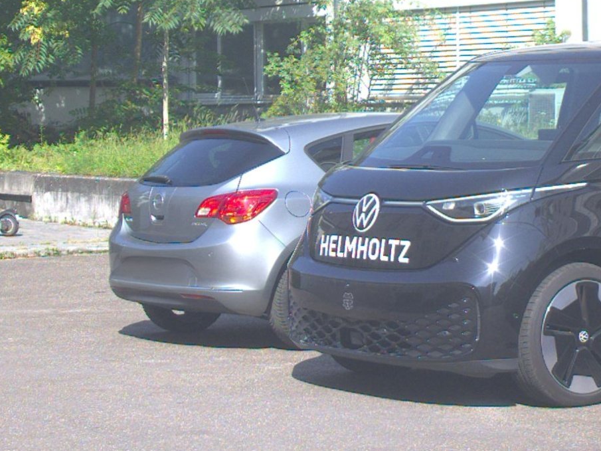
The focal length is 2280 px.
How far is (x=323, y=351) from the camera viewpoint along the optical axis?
40.7ft

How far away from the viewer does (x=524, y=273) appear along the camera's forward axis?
11.3 m

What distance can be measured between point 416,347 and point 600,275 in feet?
3.64

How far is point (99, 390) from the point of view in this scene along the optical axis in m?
12.5

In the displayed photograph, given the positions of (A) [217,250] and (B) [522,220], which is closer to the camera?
(B) [522,220]

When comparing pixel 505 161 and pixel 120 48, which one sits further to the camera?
pixel 120 48

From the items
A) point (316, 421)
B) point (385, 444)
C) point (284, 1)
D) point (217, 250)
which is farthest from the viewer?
point (284, 1)

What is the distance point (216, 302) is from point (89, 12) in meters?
16.0

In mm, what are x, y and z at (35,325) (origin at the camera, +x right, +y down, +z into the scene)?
(-1907, 715, 16379)

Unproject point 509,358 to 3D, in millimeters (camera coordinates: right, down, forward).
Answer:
(1042, 659, 11416)

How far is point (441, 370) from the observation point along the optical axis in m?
11.5

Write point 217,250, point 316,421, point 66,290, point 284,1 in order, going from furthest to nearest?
point 284,1 → point 66,290 → point 217,250 → point 316,421

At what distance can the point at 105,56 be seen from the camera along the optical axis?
117 feet

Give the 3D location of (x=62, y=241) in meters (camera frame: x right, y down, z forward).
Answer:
(-2.48, 0.17, 23.69)

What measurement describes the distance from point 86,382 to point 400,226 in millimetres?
2092

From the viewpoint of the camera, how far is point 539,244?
11.4 m

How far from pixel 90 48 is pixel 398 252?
18007 mm

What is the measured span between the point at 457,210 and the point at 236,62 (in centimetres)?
2000

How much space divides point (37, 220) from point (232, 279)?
37.0 feet

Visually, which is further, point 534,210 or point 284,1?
point 284,1

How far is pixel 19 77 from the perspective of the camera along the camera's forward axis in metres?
30.5

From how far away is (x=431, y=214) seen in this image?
11659mm

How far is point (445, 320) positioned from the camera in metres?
11.7
